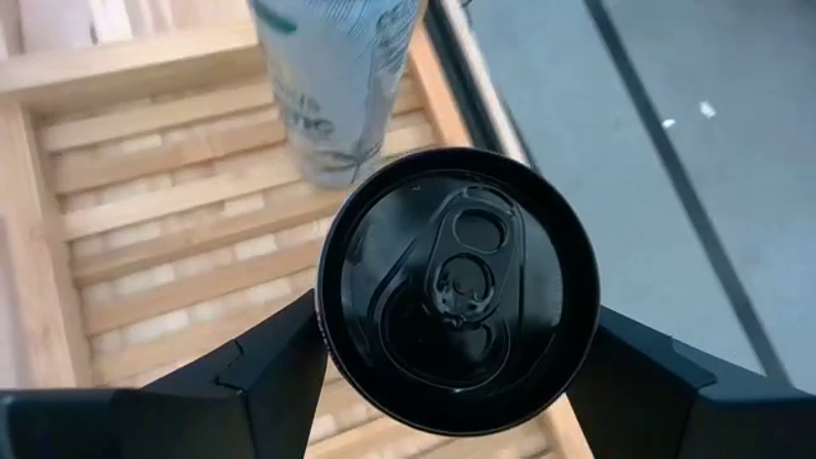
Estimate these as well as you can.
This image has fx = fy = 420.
### Suppose someone insists the black-topped can at (457, 273) is not closer to the camera than the Spindrift can at (335, 42). Are they right or wrong?
wrong

### Treated as a south-up map, would the Spindrift can at (335, 42) lie to the north of the black-topped can at (457, 273)?
no

### Plotting raw top-origin pixel (x, y) centers on a standard y-up chart, which point sits nearer the chart's bottom, the black-topped can at (457, 273) or the Spindrift can at (335, 42)?
the Spindrift can

### Which would a tape measure from the camera show a smaller reading for, the black-topped can at (457, 273) or the Spindrift can at (335, 42)?
the black-topped can

